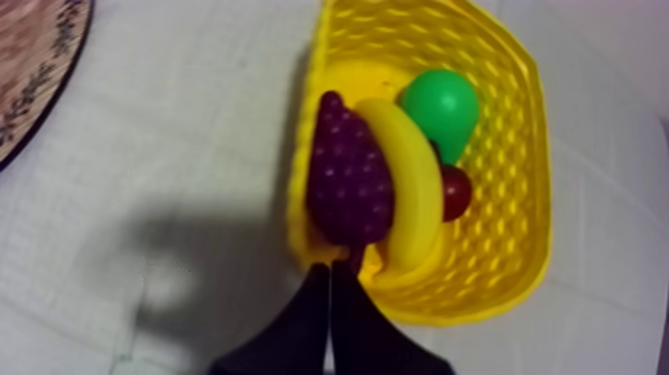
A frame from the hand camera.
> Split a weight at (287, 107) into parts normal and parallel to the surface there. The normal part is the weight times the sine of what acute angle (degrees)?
90 degrees
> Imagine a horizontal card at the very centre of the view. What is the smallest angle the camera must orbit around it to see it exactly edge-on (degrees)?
68 degrees
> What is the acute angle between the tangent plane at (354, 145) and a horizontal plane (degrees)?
9 degrees
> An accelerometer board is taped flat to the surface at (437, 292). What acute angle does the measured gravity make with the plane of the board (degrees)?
9 degrees
